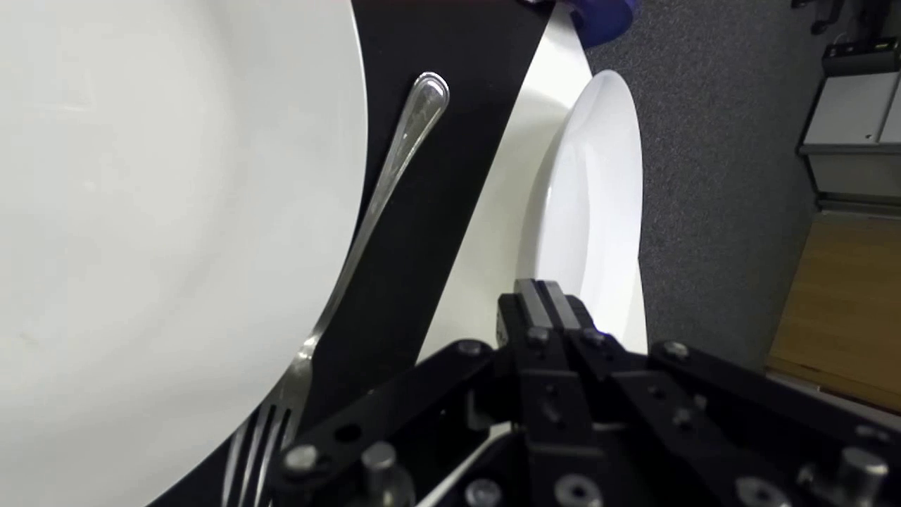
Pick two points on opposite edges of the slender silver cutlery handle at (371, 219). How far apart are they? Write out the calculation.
Physical size ≈ 13.0 cm
Edge pixels: (308, 358), (439, 75)
Size in the image = √((439 − 308)² + (358 − 75)²) = 312 px
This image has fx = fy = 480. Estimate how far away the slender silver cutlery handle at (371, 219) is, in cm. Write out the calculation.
Distance from the camera = focal length × physical size / size in the image = 480 × 13.0 / 312 = 20.0 cm
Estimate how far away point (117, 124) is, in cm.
13.7
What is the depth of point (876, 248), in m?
2.864
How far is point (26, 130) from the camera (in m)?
0.126
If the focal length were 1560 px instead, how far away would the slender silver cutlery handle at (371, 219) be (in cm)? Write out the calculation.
Distance from the camera = focal length × physical size / size in the image = 1560 × 13.0 / 312 = 65.0 cm
